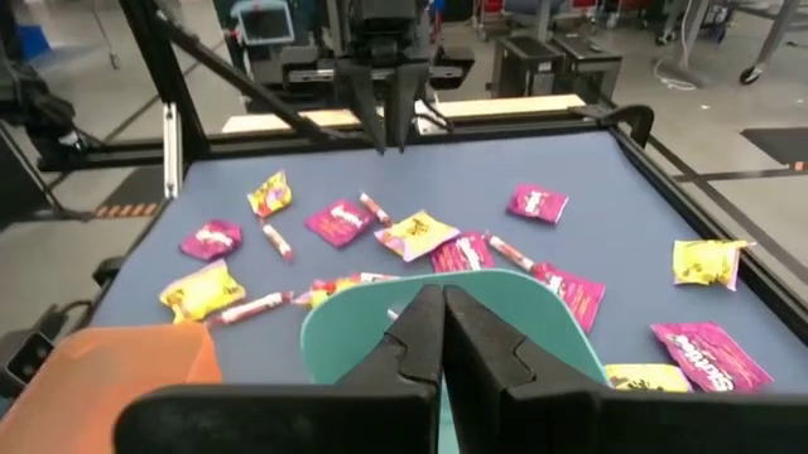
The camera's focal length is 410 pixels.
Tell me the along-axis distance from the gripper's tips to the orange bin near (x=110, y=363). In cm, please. Approximately 21 cm.
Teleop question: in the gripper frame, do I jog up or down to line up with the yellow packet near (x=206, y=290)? Down.
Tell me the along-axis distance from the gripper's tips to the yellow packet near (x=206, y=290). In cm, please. Approximately 30 cm.
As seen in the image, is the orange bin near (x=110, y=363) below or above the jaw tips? Below.
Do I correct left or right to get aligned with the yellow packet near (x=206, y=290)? Left.
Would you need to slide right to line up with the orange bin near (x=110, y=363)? Nope.
